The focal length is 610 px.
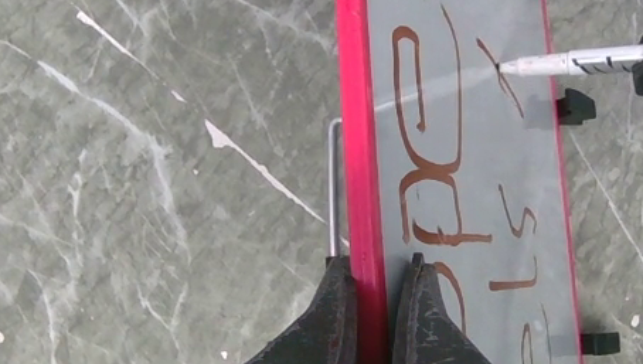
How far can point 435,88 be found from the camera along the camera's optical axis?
0.172 m

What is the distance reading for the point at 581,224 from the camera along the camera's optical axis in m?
0.384

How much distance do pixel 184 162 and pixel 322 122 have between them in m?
0.091

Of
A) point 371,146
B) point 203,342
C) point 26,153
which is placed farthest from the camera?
point 26,153

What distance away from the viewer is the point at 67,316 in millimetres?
395

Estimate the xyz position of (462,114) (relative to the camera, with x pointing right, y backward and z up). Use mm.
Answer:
(45, -191, 22)

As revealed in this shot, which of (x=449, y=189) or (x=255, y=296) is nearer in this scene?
(x=449, y=189)

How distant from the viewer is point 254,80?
0.415 m

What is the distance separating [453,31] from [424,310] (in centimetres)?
11.5

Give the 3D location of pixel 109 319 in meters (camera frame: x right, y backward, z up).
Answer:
(-0.127, -0.393, -0.084)

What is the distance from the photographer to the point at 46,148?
0.415 m

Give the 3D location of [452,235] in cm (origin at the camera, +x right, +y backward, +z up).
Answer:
(3.7, -17.0, -1.5)

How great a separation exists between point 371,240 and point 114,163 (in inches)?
12.56

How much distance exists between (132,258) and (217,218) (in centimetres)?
5.7

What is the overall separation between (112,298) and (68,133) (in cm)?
10.8

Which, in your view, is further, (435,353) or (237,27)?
(237,27)

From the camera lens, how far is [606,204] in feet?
1.267

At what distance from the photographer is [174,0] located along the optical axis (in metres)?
0.428

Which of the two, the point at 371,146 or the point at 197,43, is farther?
the point at 197,43

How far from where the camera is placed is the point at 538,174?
0.954ft

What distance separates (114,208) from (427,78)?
289 mm

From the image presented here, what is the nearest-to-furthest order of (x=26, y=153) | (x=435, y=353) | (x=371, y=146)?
(x=435, y=353) < (x=371, y=146) < (x=26, y=153)

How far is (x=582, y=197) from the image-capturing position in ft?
1.274
